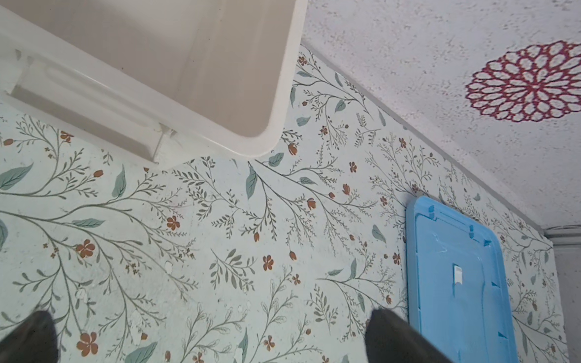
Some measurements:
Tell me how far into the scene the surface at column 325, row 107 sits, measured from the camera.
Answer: 54.0 centimeters or so.
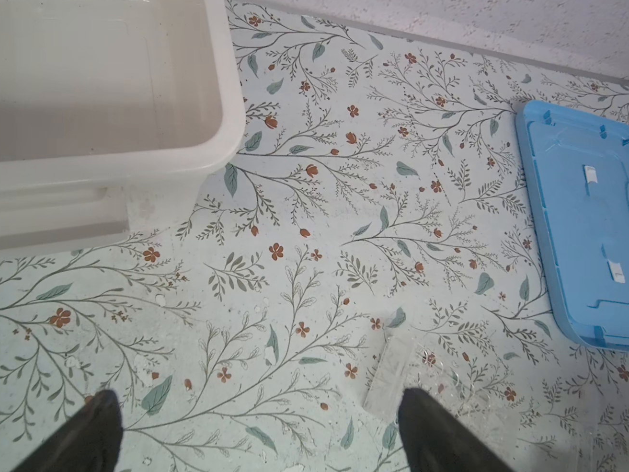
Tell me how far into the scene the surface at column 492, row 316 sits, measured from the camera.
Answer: 42.3 centimeters or so.
